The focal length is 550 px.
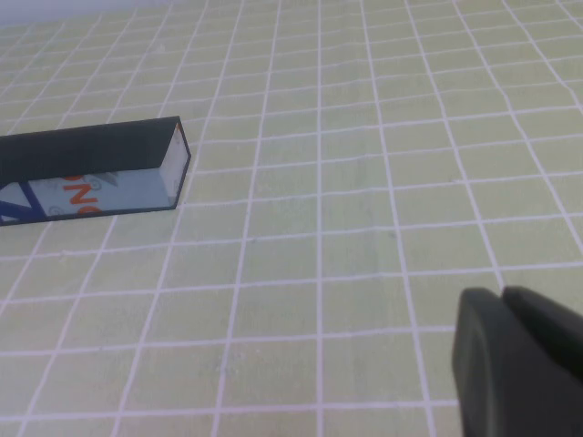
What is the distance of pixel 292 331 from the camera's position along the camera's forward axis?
300 millimetres

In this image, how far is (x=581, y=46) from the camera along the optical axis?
0.505 metres

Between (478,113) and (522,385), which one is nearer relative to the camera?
(522,385)

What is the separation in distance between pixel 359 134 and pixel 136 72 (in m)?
0.297

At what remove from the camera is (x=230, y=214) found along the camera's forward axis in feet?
1.275

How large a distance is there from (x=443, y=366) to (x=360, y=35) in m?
0.431

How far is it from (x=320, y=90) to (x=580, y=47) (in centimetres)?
23.8

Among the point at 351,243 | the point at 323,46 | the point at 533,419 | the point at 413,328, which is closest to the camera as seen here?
the point at 533,419

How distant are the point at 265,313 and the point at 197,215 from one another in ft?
0.367

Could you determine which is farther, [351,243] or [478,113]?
[478,113]

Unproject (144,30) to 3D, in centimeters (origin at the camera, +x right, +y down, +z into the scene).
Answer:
(-18.6, -25.7, 71.5)

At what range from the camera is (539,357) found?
8.6 centimetres

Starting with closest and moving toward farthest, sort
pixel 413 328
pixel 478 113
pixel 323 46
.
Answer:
pixel 413 328
pixel 478 113
pixel 323 46

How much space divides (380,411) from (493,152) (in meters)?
0.226

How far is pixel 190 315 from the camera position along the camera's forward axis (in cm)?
32.0

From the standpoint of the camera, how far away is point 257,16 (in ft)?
2.286

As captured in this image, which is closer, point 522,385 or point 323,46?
point 522,385

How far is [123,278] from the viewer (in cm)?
35.3

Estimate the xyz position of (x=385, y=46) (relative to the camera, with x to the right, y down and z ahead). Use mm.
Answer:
(98, -188, 568)

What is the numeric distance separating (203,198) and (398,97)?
0.197 metres

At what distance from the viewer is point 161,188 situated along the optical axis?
1.278 ft

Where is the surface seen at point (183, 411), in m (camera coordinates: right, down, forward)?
(-0.052, 0.089, 0.273)

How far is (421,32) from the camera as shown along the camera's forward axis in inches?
22.90
